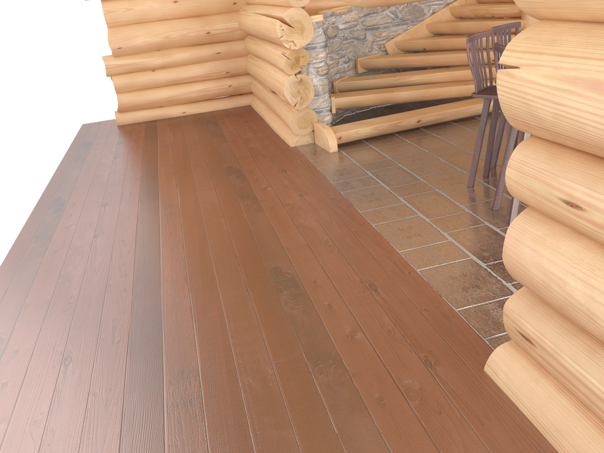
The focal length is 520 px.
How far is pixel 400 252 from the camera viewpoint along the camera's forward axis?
3.86 metres

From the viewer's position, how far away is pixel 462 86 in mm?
6871

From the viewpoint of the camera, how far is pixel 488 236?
393cm

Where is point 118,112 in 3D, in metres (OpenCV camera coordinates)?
(-3.13, -1.95, 8.92)

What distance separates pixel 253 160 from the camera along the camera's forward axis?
632 cm

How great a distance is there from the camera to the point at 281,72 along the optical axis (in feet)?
21.9

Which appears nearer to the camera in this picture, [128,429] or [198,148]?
[128,429]

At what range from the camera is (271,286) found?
11.9 feet

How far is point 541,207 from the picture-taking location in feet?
6.96

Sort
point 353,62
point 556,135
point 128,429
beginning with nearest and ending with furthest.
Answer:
point 556,135, point 128,429, point 353,62

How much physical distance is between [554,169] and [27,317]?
338 cm

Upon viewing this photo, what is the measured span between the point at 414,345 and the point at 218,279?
1.54m

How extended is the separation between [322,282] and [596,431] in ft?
6.17

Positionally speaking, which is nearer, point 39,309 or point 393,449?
point 393,449

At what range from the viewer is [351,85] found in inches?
286

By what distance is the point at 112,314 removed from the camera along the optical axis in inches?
138

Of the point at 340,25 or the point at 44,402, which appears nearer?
the point at 44,402

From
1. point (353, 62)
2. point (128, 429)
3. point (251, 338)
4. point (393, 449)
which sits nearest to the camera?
point (393, 449)

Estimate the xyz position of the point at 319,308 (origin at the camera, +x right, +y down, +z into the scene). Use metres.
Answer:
(0.11, 0.52, 3.31)

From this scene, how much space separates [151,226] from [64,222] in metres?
1.02

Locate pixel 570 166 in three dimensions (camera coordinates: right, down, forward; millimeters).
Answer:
(1007, -227, 1964)

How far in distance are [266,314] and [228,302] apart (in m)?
0.32

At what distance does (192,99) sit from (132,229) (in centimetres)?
487
